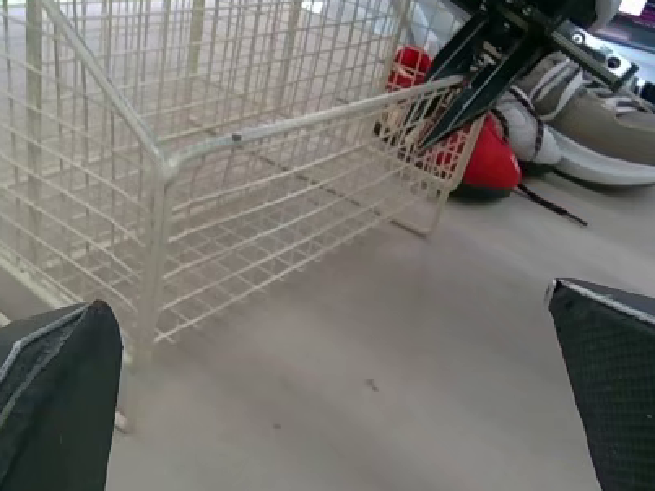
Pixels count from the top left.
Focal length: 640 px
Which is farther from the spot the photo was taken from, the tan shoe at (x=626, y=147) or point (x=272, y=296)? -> Given the tan shoe at (x=626, y=147) and point (x=272, y=296), the farther one from the lens is the tan shoe at (x=626, y=147).
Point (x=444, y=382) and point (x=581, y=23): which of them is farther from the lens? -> In terms of distance to the camera, between point (x=444, y=382) and point (x=581, y=23) the larger belongs to point (x=581, y=23).
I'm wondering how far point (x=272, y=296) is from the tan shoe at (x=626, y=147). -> Point (x=272, y=296) lies at a distance from the tan shoe at (x=626, y=147) of about 33.8 centimetres.
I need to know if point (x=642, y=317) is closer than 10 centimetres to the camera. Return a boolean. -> True
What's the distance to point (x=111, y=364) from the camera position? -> From the look of it, point (x=111, y=364) is 9.1 centimetres from the camera.
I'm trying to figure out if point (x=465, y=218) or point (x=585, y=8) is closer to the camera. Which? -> Looking at point (x=465, y=218) and point (x=585, y=8), what sits nearer the lens is point (x=585, y=8).
